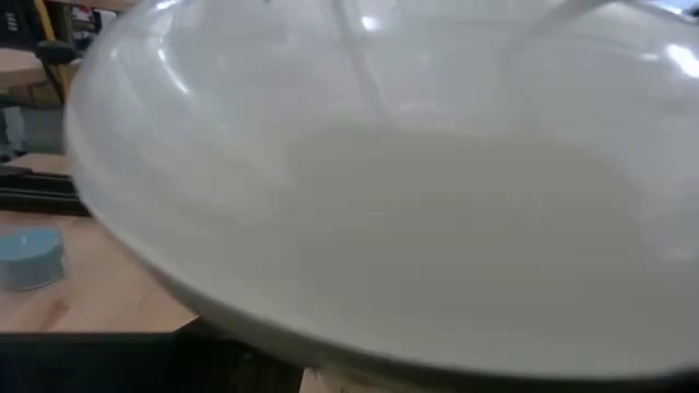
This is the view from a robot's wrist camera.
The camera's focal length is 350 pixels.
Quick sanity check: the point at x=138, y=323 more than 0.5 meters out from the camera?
No

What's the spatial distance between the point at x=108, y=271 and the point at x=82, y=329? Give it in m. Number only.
0.076

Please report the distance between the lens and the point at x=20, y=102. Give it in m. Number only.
2.078

